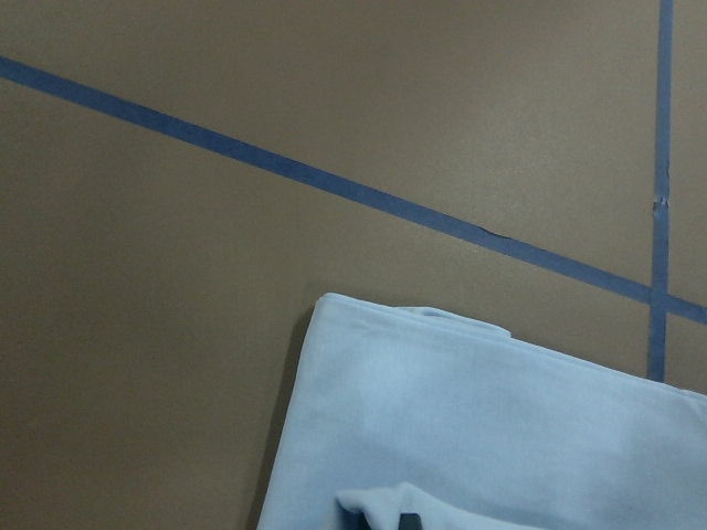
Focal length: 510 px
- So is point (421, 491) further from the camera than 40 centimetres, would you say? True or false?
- False
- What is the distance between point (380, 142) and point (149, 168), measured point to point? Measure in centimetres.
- 11.0 centimetres
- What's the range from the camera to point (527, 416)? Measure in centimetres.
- 22.6 centimetres
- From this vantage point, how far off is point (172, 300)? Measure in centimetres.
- 21.3 centimetres
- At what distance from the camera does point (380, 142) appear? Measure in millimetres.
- 260 millimetres
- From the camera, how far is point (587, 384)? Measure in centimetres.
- 23.5 centimetres
